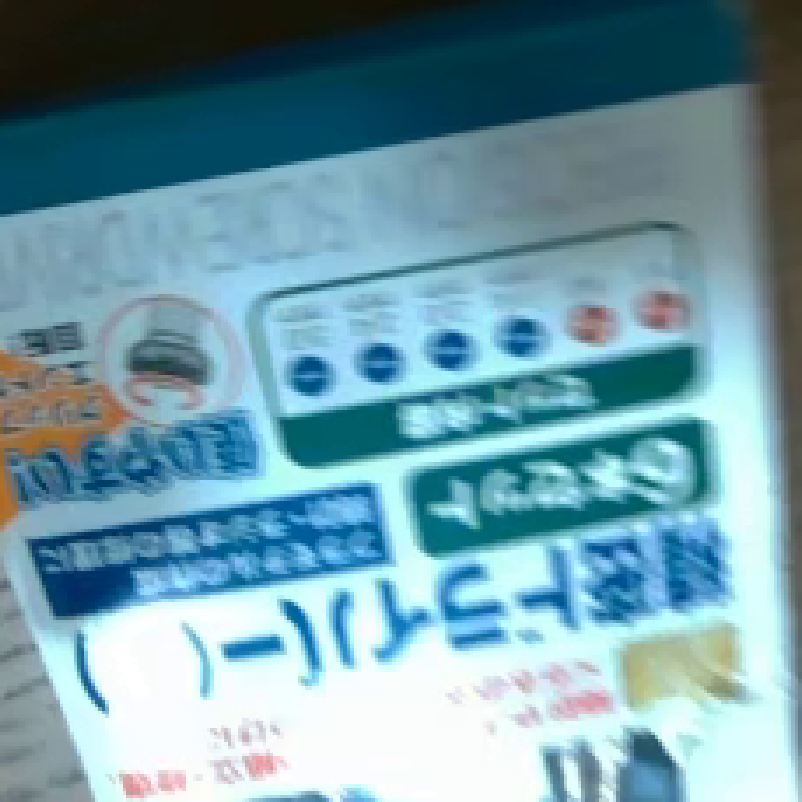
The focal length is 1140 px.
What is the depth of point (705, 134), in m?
0.095
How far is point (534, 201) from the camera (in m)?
0.095
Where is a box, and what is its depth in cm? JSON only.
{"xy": [334, 292], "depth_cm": 9.7}
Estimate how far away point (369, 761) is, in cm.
11.4
